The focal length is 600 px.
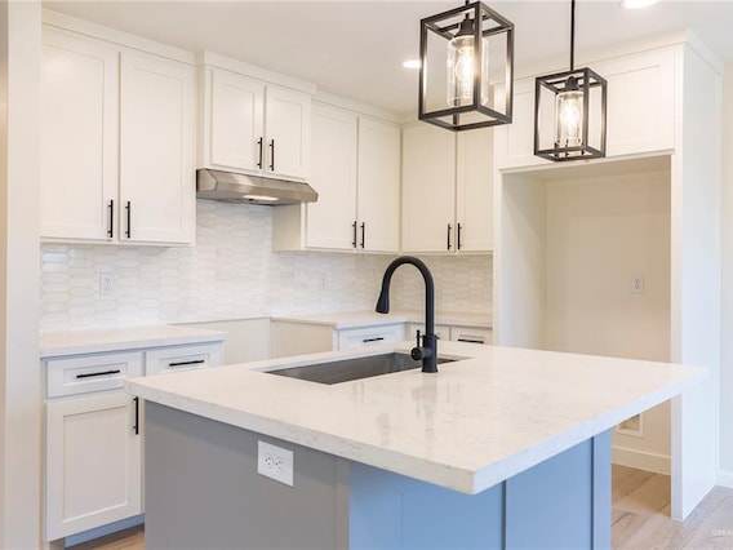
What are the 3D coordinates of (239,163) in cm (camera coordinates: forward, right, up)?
(347, -73, 64)

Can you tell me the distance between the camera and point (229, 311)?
3.87 m

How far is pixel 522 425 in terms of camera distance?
1.26m

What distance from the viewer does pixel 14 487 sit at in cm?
245

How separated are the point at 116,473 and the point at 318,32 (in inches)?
91.4

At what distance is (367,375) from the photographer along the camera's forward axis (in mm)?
2246

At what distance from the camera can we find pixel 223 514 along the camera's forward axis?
4.97ft

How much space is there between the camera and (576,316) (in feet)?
13.3

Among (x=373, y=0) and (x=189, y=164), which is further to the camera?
(x=189, y=164)

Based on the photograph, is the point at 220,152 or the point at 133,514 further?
the point at 220,152

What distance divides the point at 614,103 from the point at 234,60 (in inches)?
82.7

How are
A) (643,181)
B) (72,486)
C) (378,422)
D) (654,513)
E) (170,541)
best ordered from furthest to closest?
1. (643,181)
2. (654,513)
3. (72,486)
4. (170,541)
5. (378,422)

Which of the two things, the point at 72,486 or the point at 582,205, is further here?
the point at 582,205

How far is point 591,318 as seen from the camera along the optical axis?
13.1 ft

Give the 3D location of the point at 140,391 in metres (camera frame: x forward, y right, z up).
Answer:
(1.69, -0.63, -0.33)

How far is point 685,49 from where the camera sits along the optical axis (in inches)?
117

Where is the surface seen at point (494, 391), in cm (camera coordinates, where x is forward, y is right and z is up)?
(162, 35, -31)

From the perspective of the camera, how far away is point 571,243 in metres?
4.08

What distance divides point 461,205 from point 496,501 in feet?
9.45

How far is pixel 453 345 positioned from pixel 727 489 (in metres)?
2.08

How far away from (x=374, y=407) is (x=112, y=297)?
7.64ft

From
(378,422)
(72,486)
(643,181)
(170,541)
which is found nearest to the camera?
(378,422)

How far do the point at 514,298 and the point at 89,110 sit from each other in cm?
263
